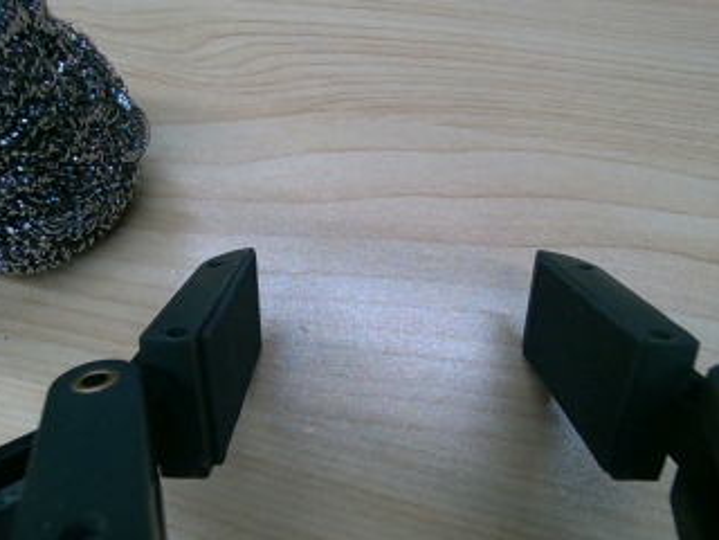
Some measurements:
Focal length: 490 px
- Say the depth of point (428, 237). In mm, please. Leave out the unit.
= 124
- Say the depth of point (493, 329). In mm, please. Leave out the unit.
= 113
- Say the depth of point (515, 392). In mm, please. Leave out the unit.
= 106
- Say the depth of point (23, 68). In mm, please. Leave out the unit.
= 81
